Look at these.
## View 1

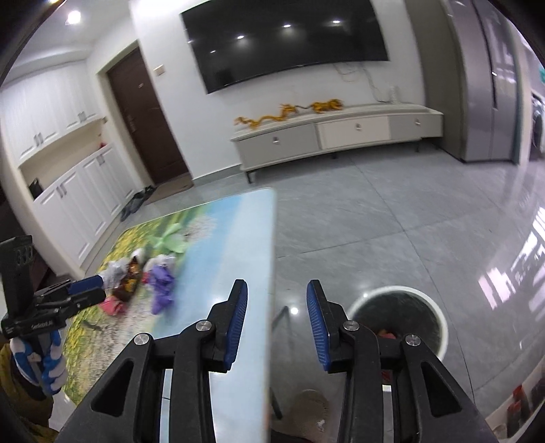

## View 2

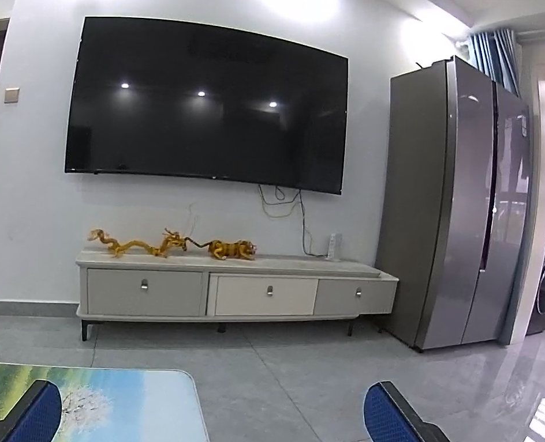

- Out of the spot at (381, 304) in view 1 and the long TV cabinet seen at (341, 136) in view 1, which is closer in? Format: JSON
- {"value": "spot at (381, 304) in view 1"}
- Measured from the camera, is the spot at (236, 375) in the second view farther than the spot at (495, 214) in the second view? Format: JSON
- {"value": false}
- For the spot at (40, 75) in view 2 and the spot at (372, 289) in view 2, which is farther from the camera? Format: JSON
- {"value": "spot at (372, 289) in view 2"}
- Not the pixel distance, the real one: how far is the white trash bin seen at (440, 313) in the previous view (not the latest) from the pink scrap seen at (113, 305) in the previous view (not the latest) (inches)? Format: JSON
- {"value_in": 26.9}
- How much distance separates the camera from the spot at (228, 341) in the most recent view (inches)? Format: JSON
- {"value_in": 68.3}
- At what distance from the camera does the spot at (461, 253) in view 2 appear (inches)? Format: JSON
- {"value_in": 73.6}
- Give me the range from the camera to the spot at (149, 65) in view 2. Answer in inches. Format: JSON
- {"value_in": 65.7}
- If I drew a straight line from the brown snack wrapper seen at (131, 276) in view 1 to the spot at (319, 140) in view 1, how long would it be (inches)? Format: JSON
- {"value_in": 58.5}
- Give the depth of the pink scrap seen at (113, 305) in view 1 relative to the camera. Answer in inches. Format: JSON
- {"value_in": 11.9}
